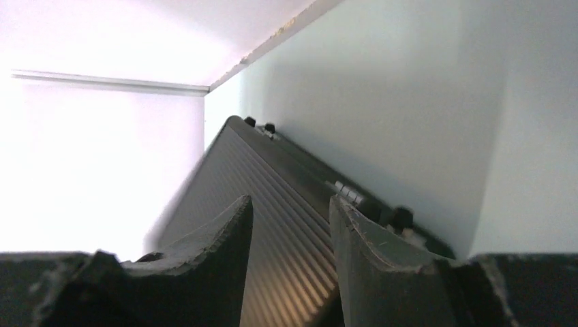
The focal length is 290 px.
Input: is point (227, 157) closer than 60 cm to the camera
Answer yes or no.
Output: Yes.
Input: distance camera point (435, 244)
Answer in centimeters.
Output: 17.3 cm.
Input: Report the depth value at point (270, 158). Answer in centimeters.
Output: 27.3 cm.
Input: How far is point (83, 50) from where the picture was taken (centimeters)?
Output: 53.8 cm.
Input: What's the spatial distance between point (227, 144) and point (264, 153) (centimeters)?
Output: 8.1 cm.
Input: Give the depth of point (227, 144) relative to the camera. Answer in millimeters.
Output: 345 mm.
